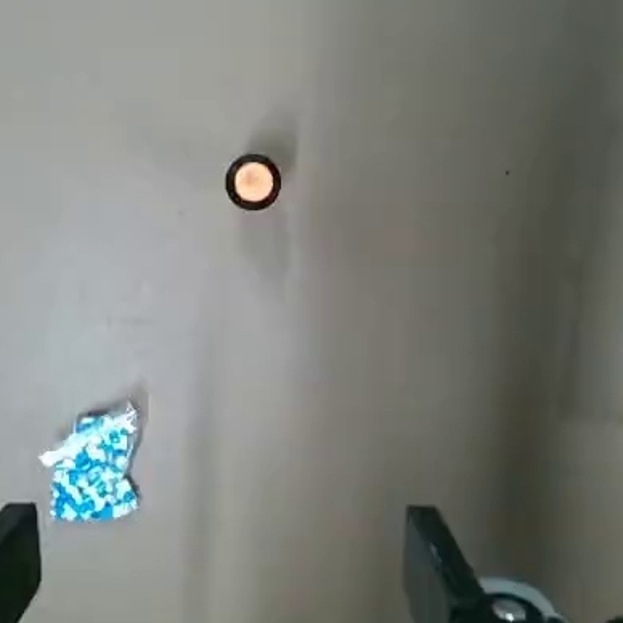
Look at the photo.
Would a 6 centimeters slot accommodate the blue-and-white packet widthwise?

no

Do you know how wide the orange-capped bottle is in centimeters?

4.4

Say the depth of the blue-and-white packet. Measure in centimeters.

59.7

